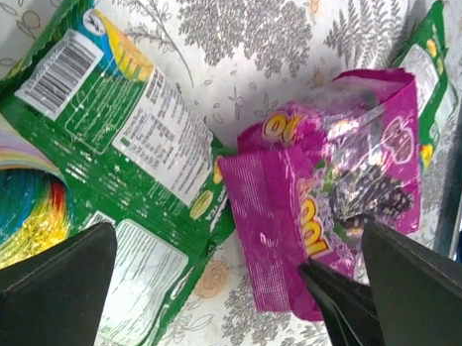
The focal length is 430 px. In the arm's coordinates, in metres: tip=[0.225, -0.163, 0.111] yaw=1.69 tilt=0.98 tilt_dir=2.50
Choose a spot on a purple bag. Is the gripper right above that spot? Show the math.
Purple bag: at (340, 187)
Spot straight below the gripper: (130, 188)
Offset right in the picture ≈ 0.138 m
Offset up in the picture ≈ -0.022 m
Picture right, in the arm's axes = (cos(yaw), sin(yaw)) = (cos(1.69), sin(1.69)) = (-0.119, 0.993)
Picture up, in the arm's axes = (-sin(yaw), cos(yaw)) = (-0.993, -0.119)
Move = offset right * picture right + offset up * picture up = 0.138 * (-0.119, 0.993) + (-0.022) * (-0.993, -0.119) = (0.005, 0.140) m
Goal = tip + move = (0.225, -0.163) + (0.005, 0.140) = (0.230, -0.023) m
Length of the move = sqrt(0.005^2 + 0.140^2) = 0.140 m
Lined up (within 0.02 m)? 0.140 >= 0.02, so no
